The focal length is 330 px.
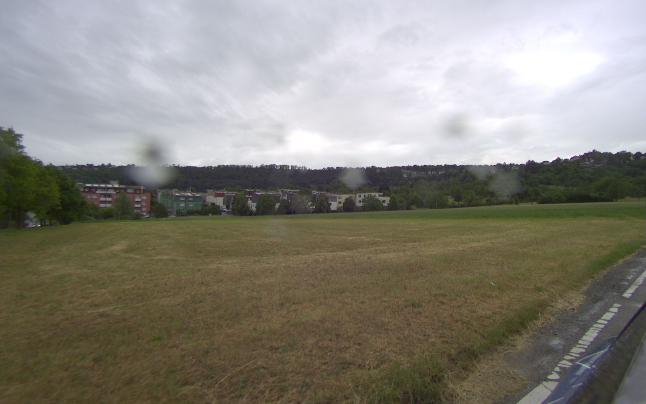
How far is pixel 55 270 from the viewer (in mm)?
8064

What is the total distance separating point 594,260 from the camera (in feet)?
27.3

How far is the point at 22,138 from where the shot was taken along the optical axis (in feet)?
100

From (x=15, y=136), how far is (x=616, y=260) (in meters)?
39.0

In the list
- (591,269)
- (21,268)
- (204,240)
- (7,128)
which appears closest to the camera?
(591,269)

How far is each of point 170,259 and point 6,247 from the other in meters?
9.30

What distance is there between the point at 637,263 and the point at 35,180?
43.6m

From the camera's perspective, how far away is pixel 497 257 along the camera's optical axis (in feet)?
29.2

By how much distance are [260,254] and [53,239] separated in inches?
490

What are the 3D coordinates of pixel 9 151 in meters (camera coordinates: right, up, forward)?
(-24.10, 3.49, 26.02)

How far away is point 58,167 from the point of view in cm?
5095

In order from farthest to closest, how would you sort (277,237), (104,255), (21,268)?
(277,237) > (104,255) > (21,268)

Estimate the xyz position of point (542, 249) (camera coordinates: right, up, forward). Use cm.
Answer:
(712, -157, 1062)

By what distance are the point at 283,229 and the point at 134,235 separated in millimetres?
8627

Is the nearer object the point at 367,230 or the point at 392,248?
the point at 392,248

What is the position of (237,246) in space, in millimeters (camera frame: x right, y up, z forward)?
(-2942, -1697, 12140)

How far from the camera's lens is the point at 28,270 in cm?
801

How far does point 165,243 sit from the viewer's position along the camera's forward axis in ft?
44.2

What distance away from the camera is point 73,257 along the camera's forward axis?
10226 mm

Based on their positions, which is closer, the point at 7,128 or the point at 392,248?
the point at 392,248

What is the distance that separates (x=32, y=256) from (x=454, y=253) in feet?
43.0

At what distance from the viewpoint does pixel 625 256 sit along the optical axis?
9.43m

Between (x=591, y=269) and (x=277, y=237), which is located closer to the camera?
(x=591, y=269)
